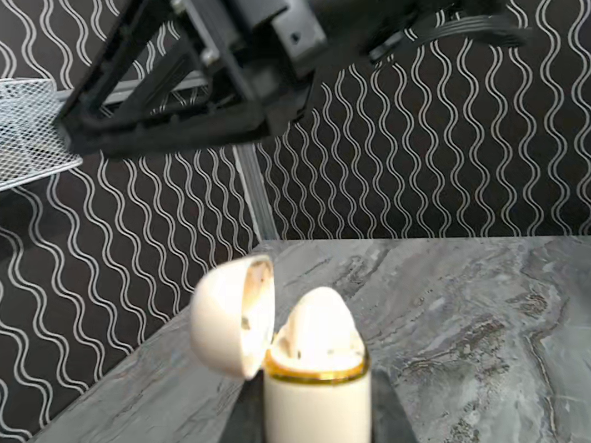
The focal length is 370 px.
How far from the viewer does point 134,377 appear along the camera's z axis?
605mm

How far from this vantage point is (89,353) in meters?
0.653

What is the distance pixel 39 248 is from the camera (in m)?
0.599

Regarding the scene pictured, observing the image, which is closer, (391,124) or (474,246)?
(474,246)

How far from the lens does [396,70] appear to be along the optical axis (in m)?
0.680

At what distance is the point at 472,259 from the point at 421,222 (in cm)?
17.3

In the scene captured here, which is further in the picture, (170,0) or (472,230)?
(472,230)

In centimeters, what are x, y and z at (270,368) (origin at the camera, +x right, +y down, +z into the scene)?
(-0.4, 2.5, 7.4)

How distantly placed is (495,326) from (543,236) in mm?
249

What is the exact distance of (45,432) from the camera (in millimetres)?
552

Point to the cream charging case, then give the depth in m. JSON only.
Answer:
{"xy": [319, 440], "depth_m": 0.068}

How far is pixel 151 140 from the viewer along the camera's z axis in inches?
5.75

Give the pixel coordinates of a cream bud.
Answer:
(321,317)

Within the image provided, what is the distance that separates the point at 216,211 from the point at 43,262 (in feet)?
1.174

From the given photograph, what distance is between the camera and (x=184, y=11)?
13.4 cm

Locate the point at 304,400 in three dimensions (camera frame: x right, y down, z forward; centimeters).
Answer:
(0.2, 2.9, 6.9)

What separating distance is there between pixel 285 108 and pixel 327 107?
2.218 feet

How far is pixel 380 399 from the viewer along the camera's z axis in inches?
3.01

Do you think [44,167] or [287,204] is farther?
[287,204]
